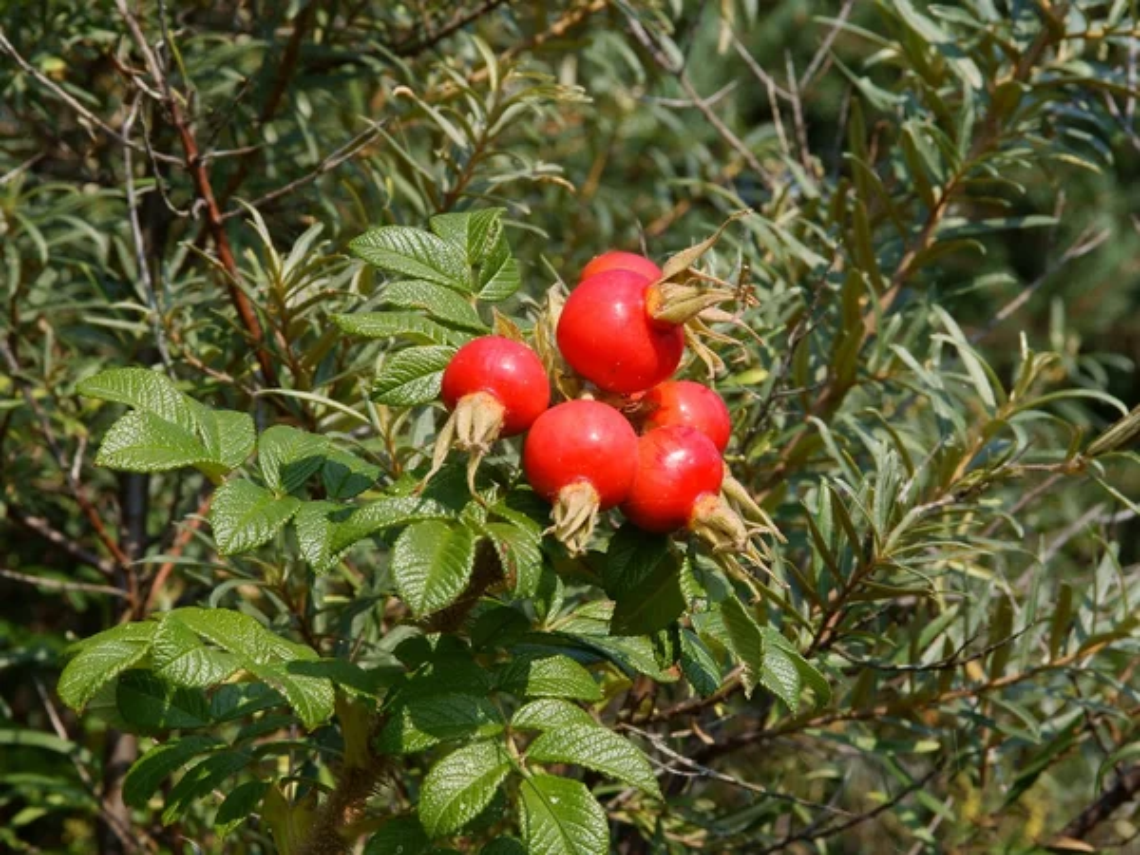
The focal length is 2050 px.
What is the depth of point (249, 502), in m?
0.468
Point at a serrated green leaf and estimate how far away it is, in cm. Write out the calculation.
Pixel: (401, 327)
Edge pixels: (333, 318), (474, 337)
Size in the image = sqrt((474 - 333)**2 + (337 - 318)**2) = 142 px
Real size ~ 3.3 cm
Depth = focal length * real size / size in the image = 2050 * 3.3 / 142 = 47.6 cm
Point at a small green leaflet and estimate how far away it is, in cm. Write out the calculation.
Pixel: (595, 755)
Edge pixels: (538, 738), (652, 772)
Size in the image = sqrt((652 - 538)**2 + (772 - 738)**2) = 119 px
Real size ~ 2.6 cm
Depth = focal length * real size / size in the image = 2050 * 2.6 / 119 = 44.8 cm
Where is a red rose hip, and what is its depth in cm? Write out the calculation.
Pixel: (580, 464)
Edge pixels: (572, 551), (586, 401)
Size in the image = sqrt((586 - 572)**2 + (551 - 401)**2) = 151 px
Real size ~ 3.2 cm
Depth = focal length * real size / size in the image = 2050 * 3.2 / 151 = 43.4 cm
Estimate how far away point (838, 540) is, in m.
0.595
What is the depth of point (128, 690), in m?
0.503
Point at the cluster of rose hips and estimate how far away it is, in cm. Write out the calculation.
Pixel: (610, 418)
Edge pixels: (477, 339), (743, 532)
Size in the image = sqrt((743 - 477)**2 + (532 - 339)**2) = 329 px
Real size ~ 7.2 cm
Depth = focal length * real size / size in the image = 2050 * 7.2 / 329 = 44.9 cm
